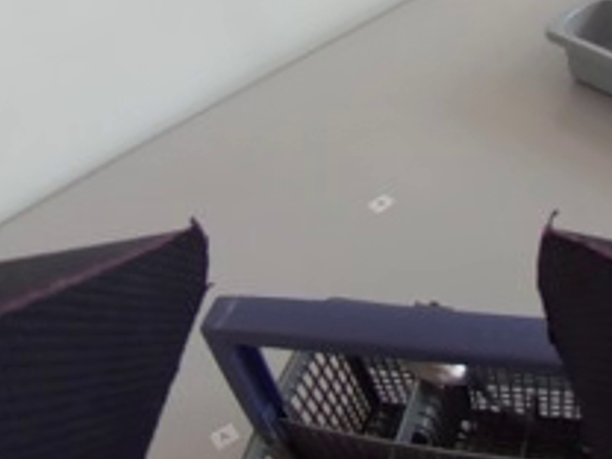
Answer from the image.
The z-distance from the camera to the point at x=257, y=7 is 716 mm.
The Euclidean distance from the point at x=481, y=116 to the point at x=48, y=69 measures 437 mm.
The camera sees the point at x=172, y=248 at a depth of 96 mm.
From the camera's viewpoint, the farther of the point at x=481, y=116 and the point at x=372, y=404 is the point at x=481, y=116.
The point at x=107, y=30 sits 649 mm from the camera.
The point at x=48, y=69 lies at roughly 639 mm from the camera.
